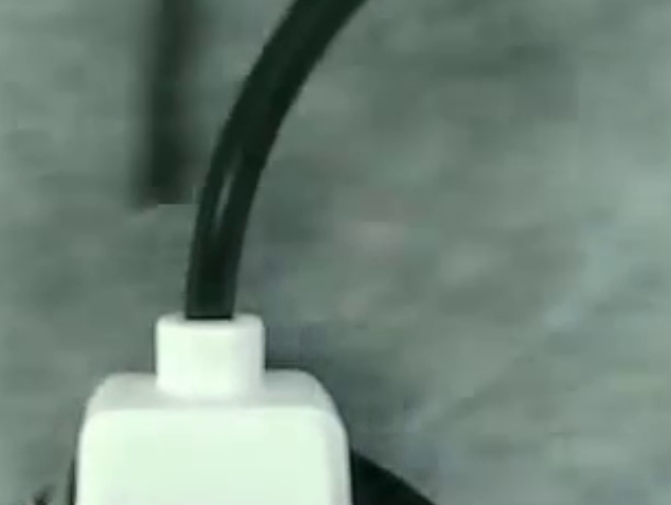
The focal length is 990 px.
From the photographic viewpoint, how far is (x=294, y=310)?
0.115 meters

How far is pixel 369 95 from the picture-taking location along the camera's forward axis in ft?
0.354

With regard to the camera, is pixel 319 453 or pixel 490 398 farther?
pixel 490 398

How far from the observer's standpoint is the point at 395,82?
0.108 meters

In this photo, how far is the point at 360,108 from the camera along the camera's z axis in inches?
4.26

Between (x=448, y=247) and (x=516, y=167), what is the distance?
1.1cm

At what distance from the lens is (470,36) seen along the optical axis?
108 millimetres

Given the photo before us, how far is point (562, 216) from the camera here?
0.381ft

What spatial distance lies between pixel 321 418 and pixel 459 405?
0.096 ft

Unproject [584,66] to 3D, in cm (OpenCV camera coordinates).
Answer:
(2.6, -1.9, 11.1)

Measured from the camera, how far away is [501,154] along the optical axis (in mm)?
112

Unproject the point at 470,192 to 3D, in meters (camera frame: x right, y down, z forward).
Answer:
(0.015, -0.007, 0.113)

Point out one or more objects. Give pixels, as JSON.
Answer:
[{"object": "black double cord", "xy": [294, 64]}]

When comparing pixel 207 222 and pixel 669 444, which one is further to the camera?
pixel 669 444

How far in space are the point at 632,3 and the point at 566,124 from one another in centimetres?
1.3

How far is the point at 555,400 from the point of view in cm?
12.4

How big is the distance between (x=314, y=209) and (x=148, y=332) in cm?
2.4
